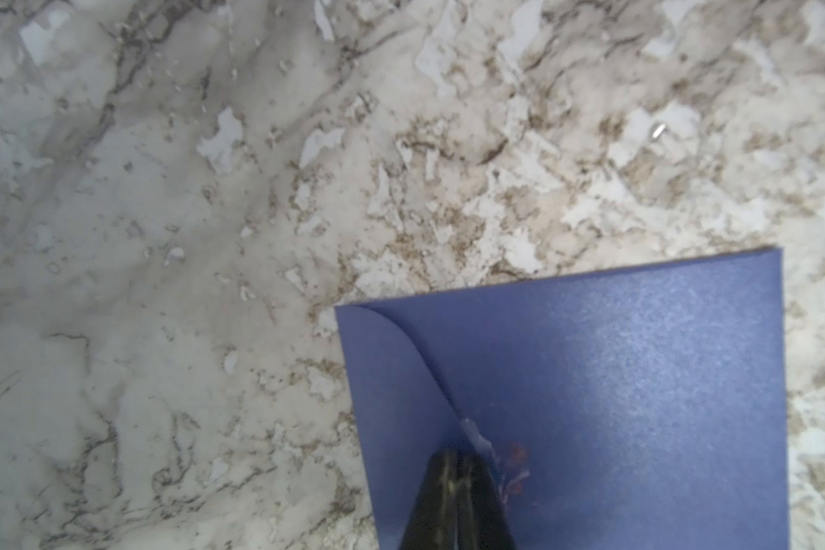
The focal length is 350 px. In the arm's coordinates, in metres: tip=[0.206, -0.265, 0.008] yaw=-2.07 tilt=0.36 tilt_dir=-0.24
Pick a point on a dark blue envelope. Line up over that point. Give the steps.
Dark blue envelope: at (595, 382)
Going straight down, the gripper lands at: (453, 466)
Gap right in the image: about 0.035 m
Gap up in the image: about 0.025 m
Image right, in the arm's axes = (cos(yaw), sin(yaw)) = (cos(-2.07), sin(-2.07)) = (-0.479, -0.878)
Image up, in the arm's axes = (-sin(yaw), cos(yaw)) = (0.878, -0.479)
Move = gap right * image right + gap up * image up = 0.035 * (-0.479, -0.878) + 0.025 * (0.878, -0.479) = (0.005, -0.043) m
Goal = tip + move = (0.206, -0.265) + (0.005, -0.043) = (0.211, -0.308) m
Length of the move = sqrt(0.005^2 + (-0.043)^2) = 0.043 m
Lined up already (within 0.02 m)? 0.043 >= 0.02, so no
